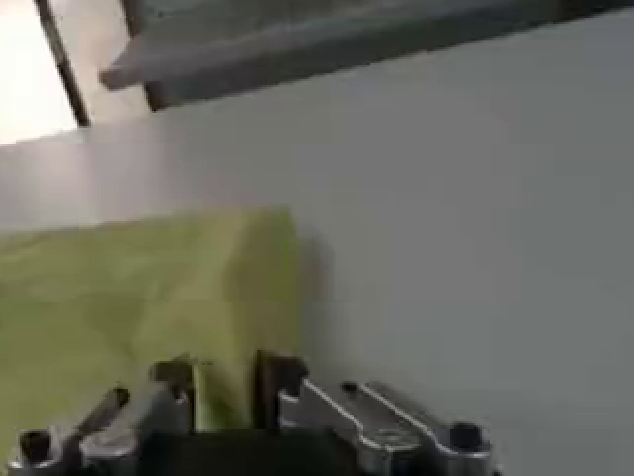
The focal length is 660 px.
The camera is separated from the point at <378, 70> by 60.1 centimeters.
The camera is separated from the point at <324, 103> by 54.8 centimeters.
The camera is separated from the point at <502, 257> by 31.0 centimeters.
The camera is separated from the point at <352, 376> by 25.8 centimeters.
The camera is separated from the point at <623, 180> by 35.1 centimeters.
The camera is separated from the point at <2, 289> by 30.4 centimeters.
